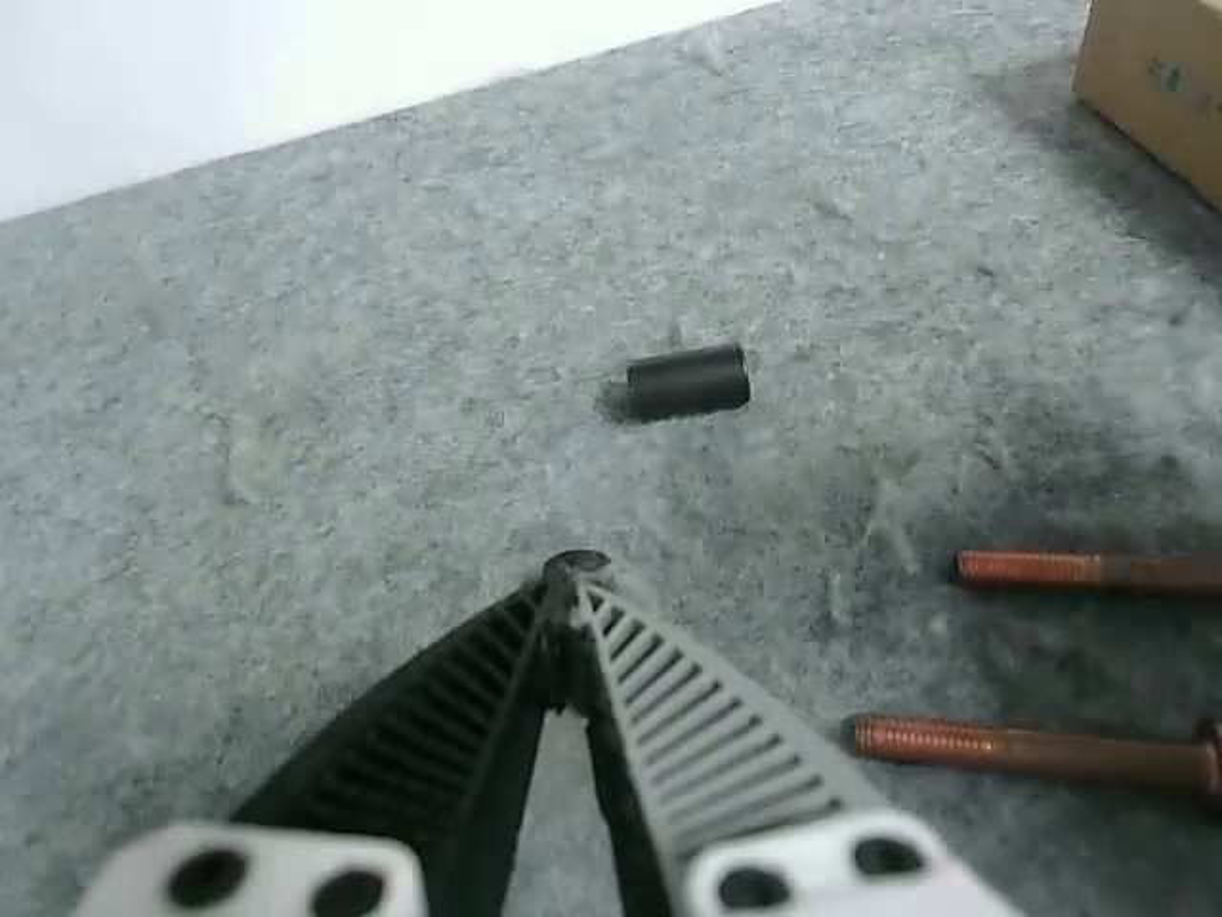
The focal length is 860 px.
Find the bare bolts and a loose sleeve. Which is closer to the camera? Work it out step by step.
Bare bolts: at (1089, 568), depth: about 19.4 cm
Loose sleeve: at (688, 379), depth: about 24.5 cm
Compare the depths: 19.4 < 24.5
Answer: bare bolts
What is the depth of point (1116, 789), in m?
0.171
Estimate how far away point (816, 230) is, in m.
0.298
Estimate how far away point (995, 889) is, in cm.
16.5
